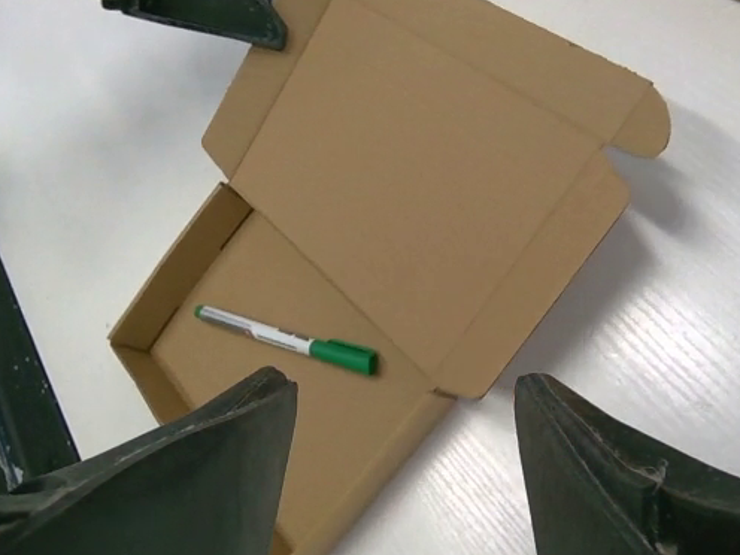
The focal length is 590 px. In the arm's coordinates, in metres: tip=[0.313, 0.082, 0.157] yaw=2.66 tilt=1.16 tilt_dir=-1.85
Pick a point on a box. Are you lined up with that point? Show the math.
Box: pixel (416, 181)
Going straight down, the gripper lands at: (540, 419)
Offset right in the picture ≈ -0.046 m
Offset up in the picture ≈ 0.116 m
Picture right, in the arm's axes = (cos(yaw), sin(yaw)) = (cos(2.66), sin(2.66)) = (-0.886, 0.463)
Picture up, in the arm's axes = (-sin(yaw), cos(yaw)) = (-0.463, -0.886)
Move = offset right × picture right + offset up × picture up = -0.046 × (-0.886, 0.463) + 0.116 × (-0.463, -0.886) = (-0.013, -0.124) m
New position = tip + move = (0.313, 0.082) + (-0.013, -0.124) = (0.300, -0.042) m
Distance to move = √((-0.013)² + (-0.124)²) = 0.125 m
Lined up (within 0.02 m)? 0.125 ≥ 0.02, so no
